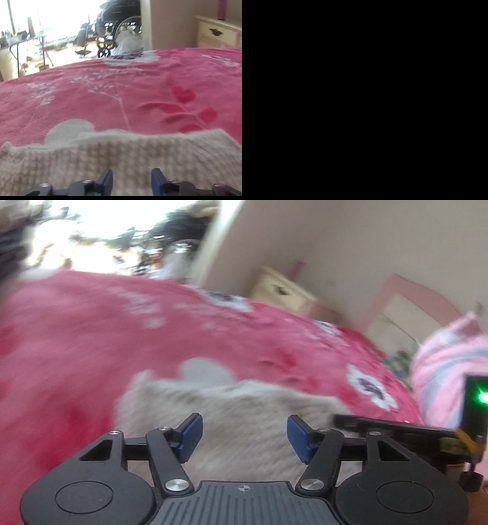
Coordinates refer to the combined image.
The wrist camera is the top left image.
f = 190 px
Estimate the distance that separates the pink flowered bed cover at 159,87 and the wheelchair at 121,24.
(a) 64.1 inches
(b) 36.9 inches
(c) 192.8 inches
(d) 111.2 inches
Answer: a
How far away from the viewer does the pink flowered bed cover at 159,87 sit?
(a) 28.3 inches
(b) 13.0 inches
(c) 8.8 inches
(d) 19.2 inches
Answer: d
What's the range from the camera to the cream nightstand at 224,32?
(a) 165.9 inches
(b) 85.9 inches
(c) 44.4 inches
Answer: c
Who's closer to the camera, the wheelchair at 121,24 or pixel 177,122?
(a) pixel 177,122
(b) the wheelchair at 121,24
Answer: a
